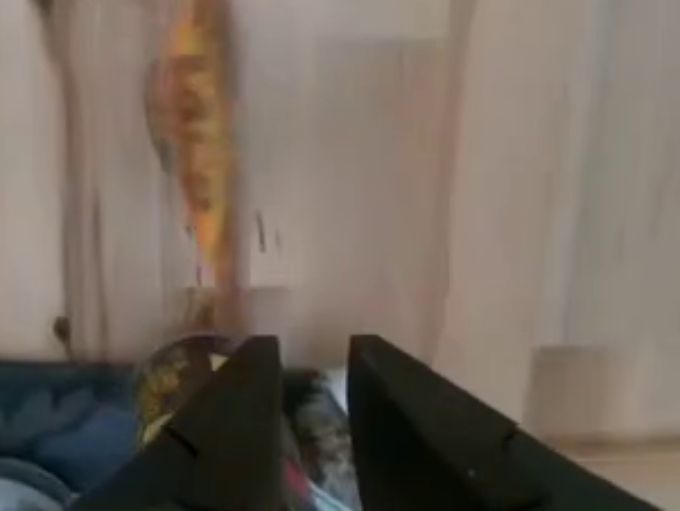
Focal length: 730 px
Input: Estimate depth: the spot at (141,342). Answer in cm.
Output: 24.2 centimeters.
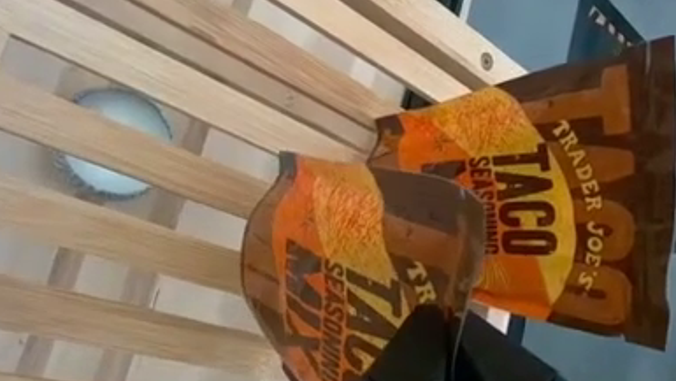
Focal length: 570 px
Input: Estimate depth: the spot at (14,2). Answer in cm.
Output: 17.5 centimeters.
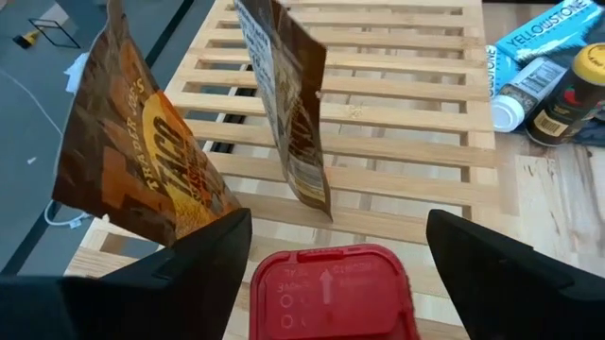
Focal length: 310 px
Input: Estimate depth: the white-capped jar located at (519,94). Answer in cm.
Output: 35.4 centimeters.
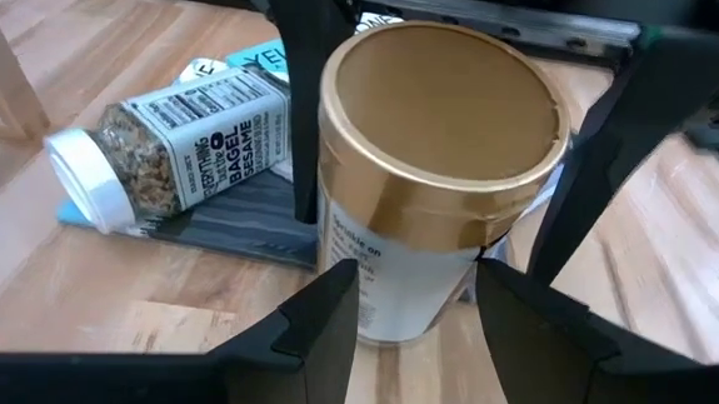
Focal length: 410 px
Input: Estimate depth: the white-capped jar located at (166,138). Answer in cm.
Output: 17.1 centimeters.
